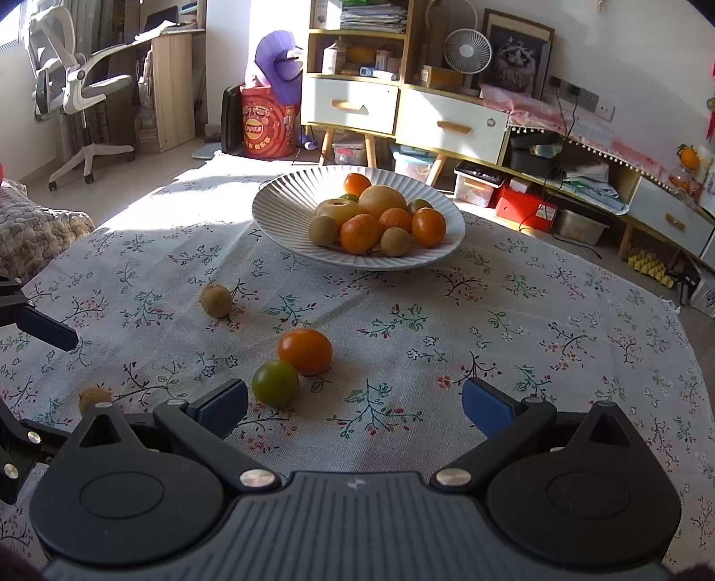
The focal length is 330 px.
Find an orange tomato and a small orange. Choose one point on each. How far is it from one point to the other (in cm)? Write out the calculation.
Orange tomato: pixel (306, 350), depth: about 20.2 cm
Small orange: pixel (396, 216), depth: about 28.8 cm
Difference across the image: about 12.5 cm
Depth difference = 28.8 - 20.2 = 8.6 cm
Distance = sqrt(difference across the image^2 + depth difference^2) = sqrt(12.5^2 + 8.6^2) = 15.2 cm
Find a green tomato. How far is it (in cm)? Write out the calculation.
Pixel: (274, 384)
Opposite edges: (254, 374), (298, 393)
Size in pixels = sqrt((298 - 254)^2 + (393 - 374)^2) = 48 px
Physical size: about 2.8 cm
Distance from the camera = focal length * physical size / size in pixels = 330 * 2.8 / 48 = 19.2 cm
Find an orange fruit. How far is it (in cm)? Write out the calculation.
Pixel: (361, 233)
Opposite edges: (342, 246), (379, 222)
Size in pixels = sqrt((379 - 342)^2 + (246 - 222)^2) = 44 px
Physical size: about 3.8 cm
Distance from the camera = focal length * physical size / size in pixels = 330 * 3.8 / 44 = 28.5 cm
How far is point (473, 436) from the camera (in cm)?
18.5
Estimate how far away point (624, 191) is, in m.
0.870
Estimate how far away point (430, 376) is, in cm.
21.6
